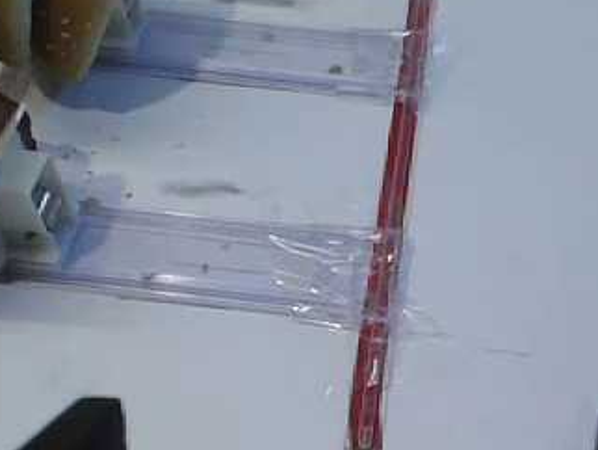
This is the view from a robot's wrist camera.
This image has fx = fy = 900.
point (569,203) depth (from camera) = 0.35 metres
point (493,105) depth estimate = 0.38 metres
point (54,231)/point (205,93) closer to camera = point (54,231)
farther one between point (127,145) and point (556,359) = point (127,145)
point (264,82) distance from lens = 0.39 metres
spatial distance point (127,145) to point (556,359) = 0.19 metres
